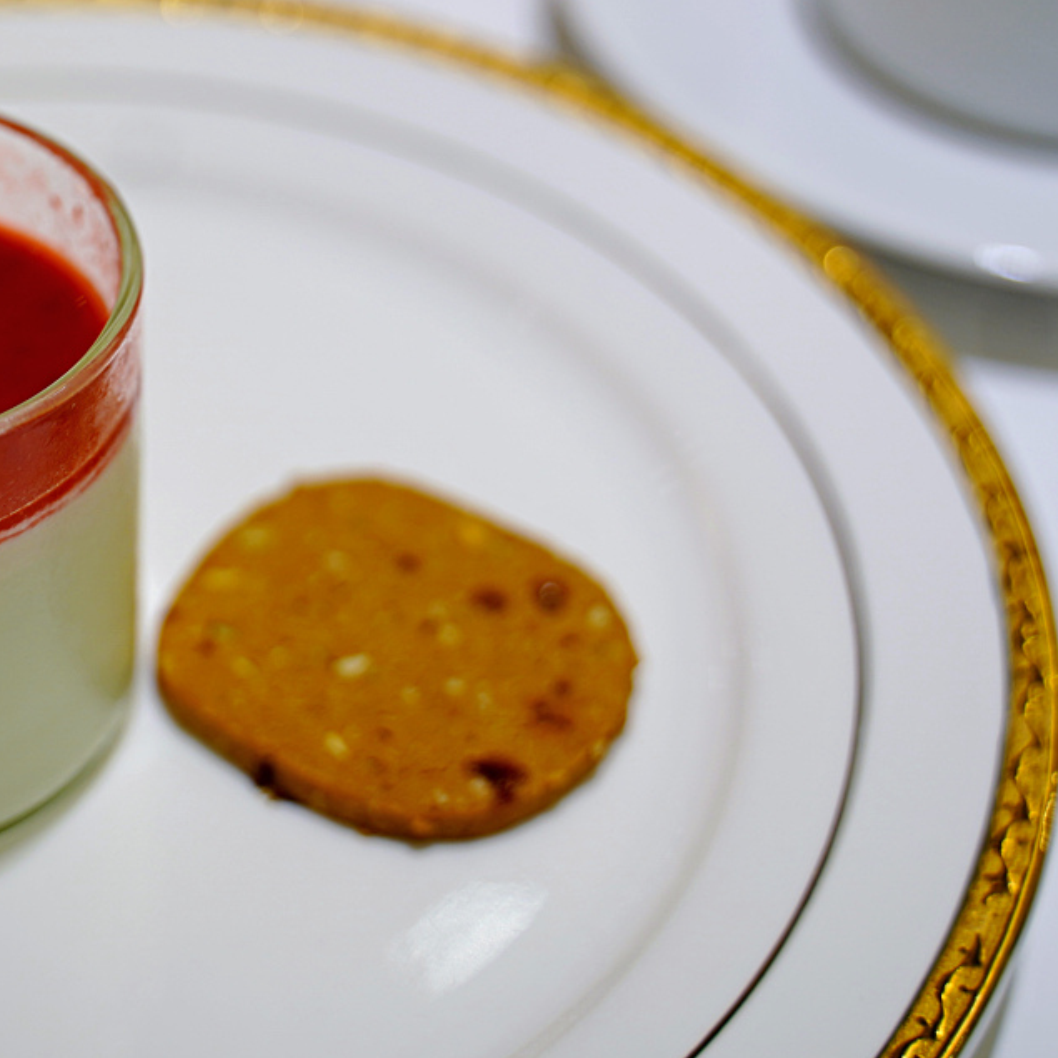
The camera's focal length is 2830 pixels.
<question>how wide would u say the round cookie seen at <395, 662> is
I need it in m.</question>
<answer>roughly 0.059 meters</answer>
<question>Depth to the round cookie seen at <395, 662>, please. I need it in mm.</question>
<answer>roughly 359 millimeters</answer>
